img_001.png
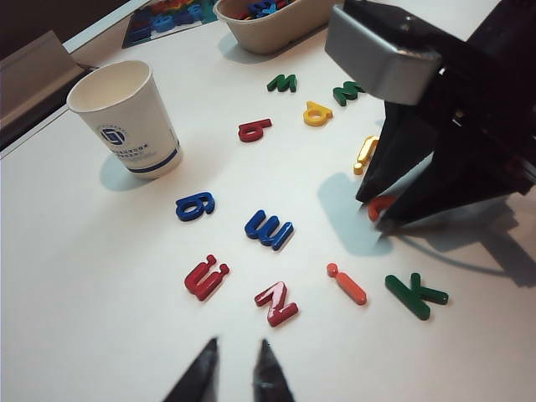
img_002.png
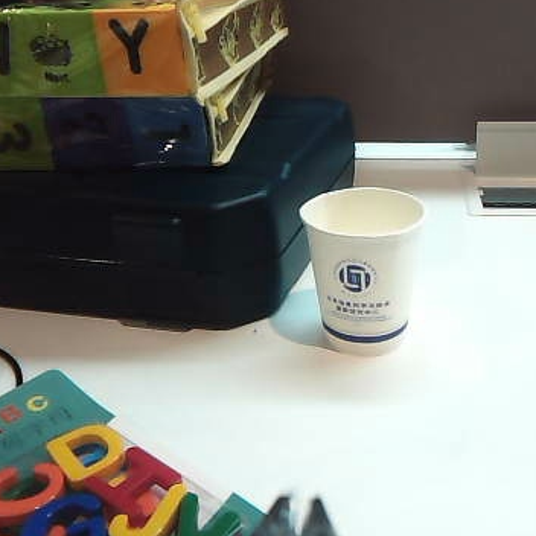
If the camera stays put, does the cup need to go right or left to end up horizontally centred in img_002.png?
left

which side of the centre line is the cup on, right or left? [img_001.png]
left

